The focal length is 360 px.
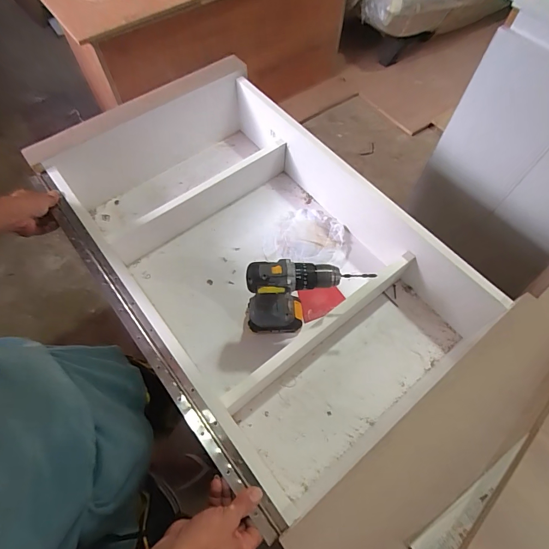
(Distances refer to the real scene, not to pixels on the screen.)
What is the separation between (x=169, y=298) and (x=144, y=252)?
130 mm

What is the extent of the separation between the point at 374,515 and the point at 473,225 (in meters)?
1.06

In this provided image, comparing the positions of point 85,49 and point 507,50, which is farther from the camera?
point 85,49

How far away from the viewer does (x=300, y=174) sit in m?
0.91

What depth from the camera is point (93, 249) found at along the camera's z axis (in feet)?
2.23

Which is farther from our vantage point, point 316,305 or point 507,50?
point 507,50

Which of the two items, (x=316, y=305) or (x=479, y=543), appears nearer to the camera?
(x=479, y=543)

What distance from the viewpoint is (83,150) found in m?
0.78

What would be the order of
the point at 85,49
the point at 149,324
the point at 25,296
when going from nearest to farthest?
1. the point at 149,324
2. the point at 85,49
3. the point at 25,296

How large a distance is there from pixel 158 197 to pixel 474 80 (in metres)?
0.95

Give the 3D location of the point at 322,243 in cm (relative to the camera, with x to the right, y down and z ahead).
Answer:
(11.4, -7.5, 85.4)

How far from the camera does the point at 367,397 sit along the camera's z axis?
0.71 meters

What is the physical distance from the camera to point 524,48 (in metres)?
0.89

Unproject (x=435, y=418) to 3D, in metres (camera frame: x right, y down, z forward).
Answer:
(0.236, 0.211, 0.523)

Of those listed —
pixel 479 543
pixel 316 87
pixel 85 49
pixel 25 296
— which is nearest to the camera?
pixel 479 543

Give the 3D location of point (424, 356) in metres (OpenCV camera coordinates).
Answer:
(0.313, 0.170, 0.745)

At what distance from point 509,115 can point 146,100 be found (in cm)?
98.5

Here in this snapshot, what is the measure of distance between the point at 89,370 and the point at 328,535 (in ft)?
1.30

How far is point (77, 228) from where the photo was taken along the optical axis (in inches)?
27.32

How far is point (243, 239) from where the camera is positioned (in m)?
0.87

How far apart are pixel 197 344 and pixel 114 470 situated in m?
0.33

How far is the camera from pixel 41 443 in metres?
0.33

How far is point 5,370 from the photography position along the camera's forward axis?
299 millimetres
